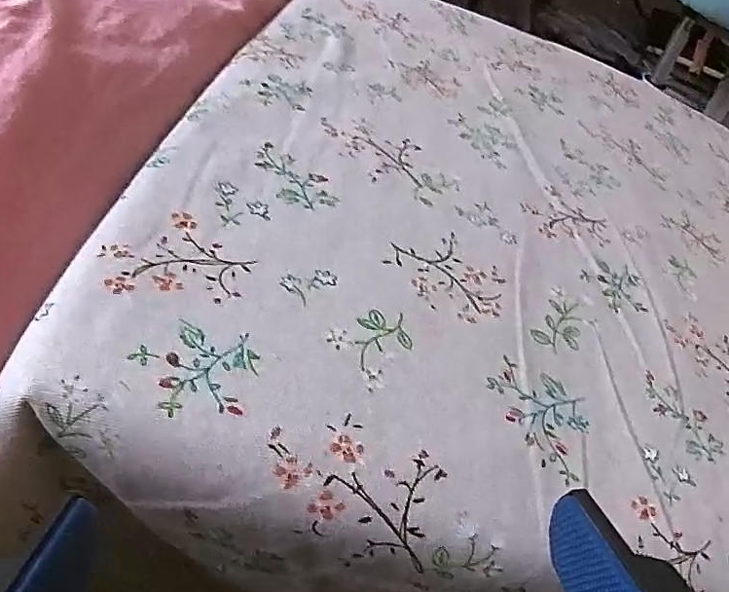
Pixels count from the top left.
The point at (x=387, y=513) is at a depth of 175 mm.
The point at (x=142, y=419) and the point at (x=411, y=36) differ in depth, and the closer of them is the point at (x=142, y=419).
Of the point at (x=588, y=46) and the point at (x=683, y=542), nearest the camera position is the point at (x=683, y=542).
Seen from the camera, the point at (x=450, y=555) lies at a depth of 176 mm.
